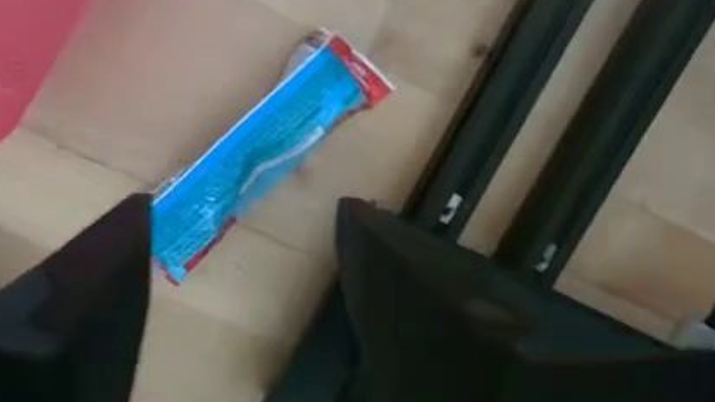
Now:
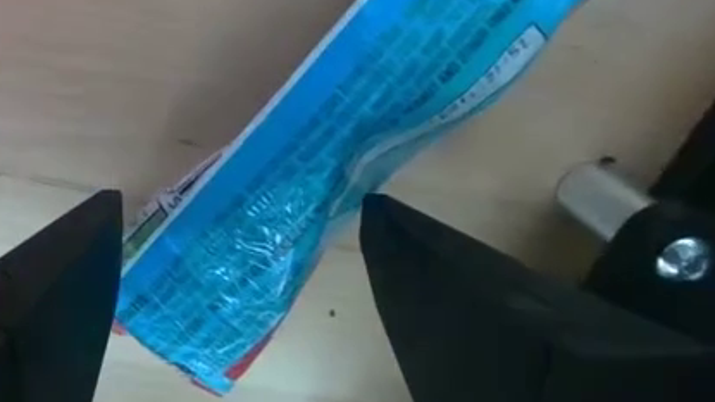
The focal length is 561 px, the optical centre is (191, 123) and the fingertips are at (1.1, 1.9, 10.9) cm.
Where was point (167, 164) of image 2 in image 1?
[172, 169]
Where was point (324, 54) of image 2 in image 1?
[240, 125]
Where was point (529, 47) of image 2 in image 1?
[319, 132]
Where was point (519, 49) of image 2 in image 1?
[315, 132]
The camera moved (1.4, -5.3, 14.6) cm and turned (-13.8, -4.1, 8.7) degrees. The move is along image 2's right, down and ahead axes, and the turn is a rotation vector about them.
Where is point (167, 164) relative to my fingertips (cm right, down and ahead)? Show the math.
Match in image 1: (172, 169)
Lens distortion: small
Without the rotation = (172, 169) rotated by (13.8, 4.1, -8.7) degrees = (209, 33)
Disparity in y = 33 − 164 = -131 px
Pixels from centre = 33 − 123 = -90 px
Depth = (focal length × move down − pixels from centre × move ahead) / disparity = (561 × (-5.3) − (-90) × 14.6) / (-131) = (-2973.3 − (-1314)) / (-131) = -1659.3 / (-131) = 12.7 cm
Right of the camera = (x − centre x) × depth / focal length = (167 − 191) × 12.7 / 561 = -0.5 cm
Down from the camera = (y − centre y) × depth / focal length = (164 − 123) × 12.7 / 561 = 0.9 cm
Offset = (right, down, depth) − fingertips = (-0.5, 0.9, 12.7) − (1.1, 1.9, 10.9) = (-1.6, -1.0, 1.8) cm
Between the fingers? no
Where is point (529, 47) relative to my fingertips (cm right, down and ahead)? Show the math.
Match in image 1: (319, 132)
Lens distortion: small
Without the rotation = (319, 132) rotated by (13.8, 4.1, -8.7) degrees = (356, -30)
Disparity in x = 356 − 529 = -173 px
Pixels from centre = 356 − 191 = 165 px
Depth = (focal length × move right − pixels from centre × move ahead) / disparity = (561 × 1.4 − 165 × 14.6) / (-173) = (785.4 − 2409) / (-173) = -1623.6 / (-173) = 9.4 cm
Right of the camera = (x − centre x) × depth / focal length = (529 − 191) × 9.4 / 561 = 5.7 cm
Down from the camera = (y − centre y) × depth / focal length = (47 − 123) × 9.4 / 561 = -1.3 cm
Offset = (right, down, depth) − fingertips = (5.7, -1.3, 9.4) − (1.1, 1.9, 10.9) = (4.6, -3.2, -1.5) cm
Between the fingers? no
